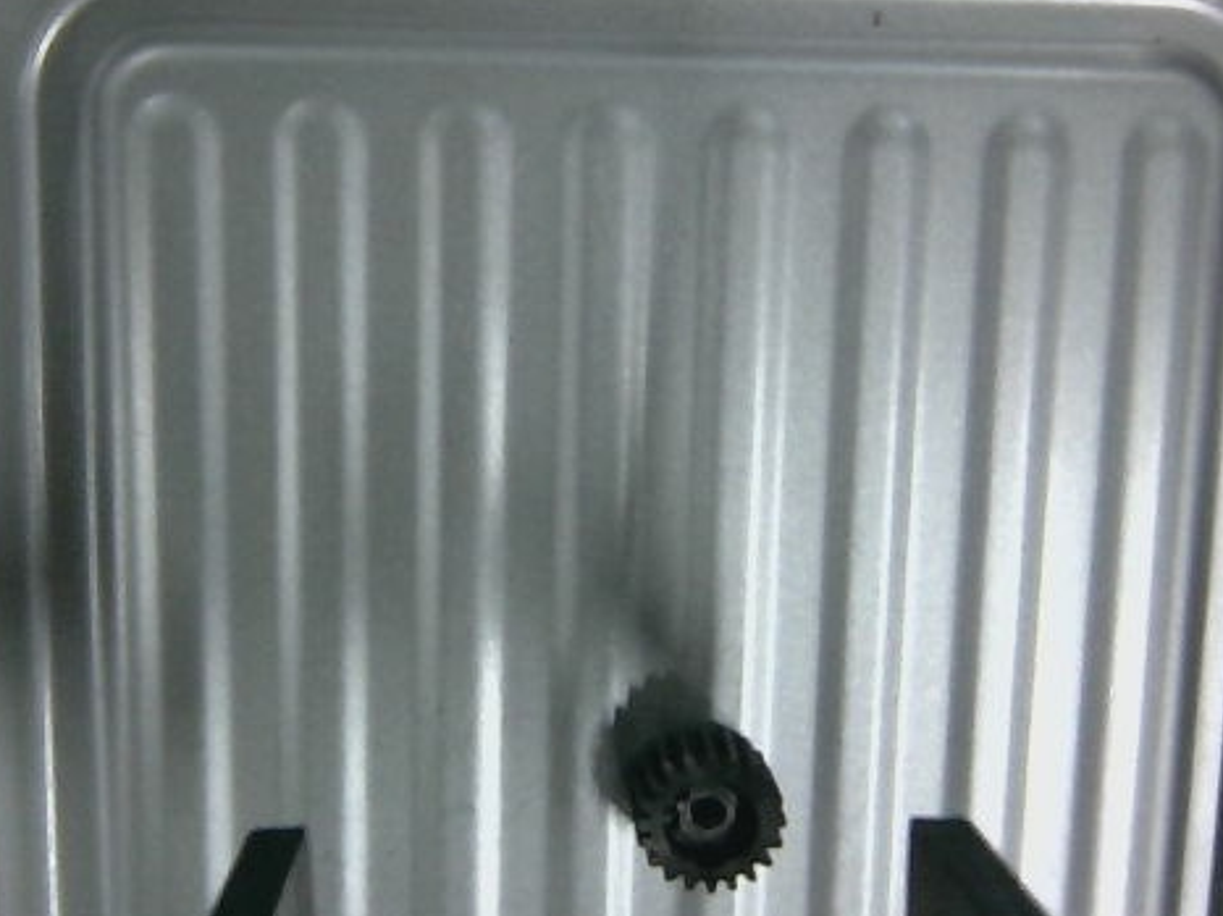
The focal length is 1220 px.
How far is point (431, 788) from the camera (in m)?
0.184
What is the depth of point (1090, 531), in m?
0.183
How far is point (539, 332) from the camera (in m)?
0.176
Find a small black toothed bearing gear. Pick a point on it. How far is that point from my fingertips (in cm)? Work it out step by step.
Where the fingertips would meet: at (604, 870), depth ~ 16.0 cm
Small black toothed bearing gear: at (704, 799), depth ~ 17.8 cm
Ahead = object depth - fingertip depth = 17.8 - 16.0 = 1.8 cm
Right of the fingertips ~ 1.6 cm
Down from the fingertips ~ -0.4 cm
Distance = sqrt(ahead**2 + right**2 + down**2) = sqrt(1.8**2 + 1.6**2 + (-0.4)**2) = 2.4 cm
